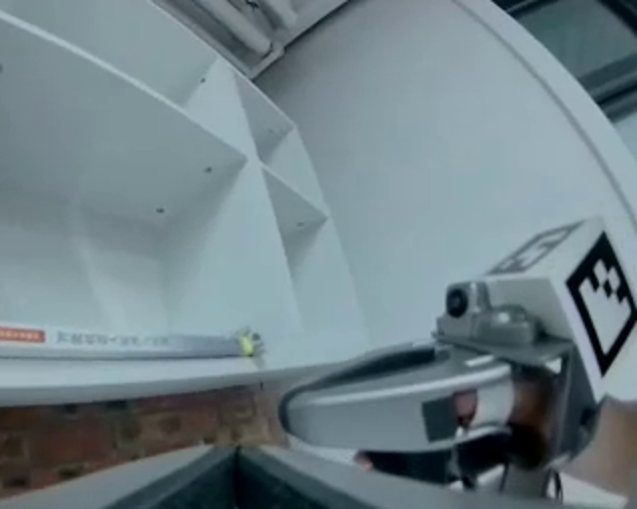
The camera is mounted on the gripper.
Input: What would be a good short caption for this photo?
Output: Grippers near a mostly empty white shelf
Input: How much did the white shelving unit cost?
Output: I can't tell what the shelving cost from this photo.
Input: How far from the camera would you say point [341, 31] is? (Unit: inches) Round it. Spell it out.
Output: fifty-one inches
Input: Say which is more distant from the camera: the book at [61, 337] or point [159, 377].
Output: point [159, 377]
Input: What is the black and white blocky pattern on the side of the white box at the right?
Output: It looks like a square fiducial marker, the kind cameras use for tracking.
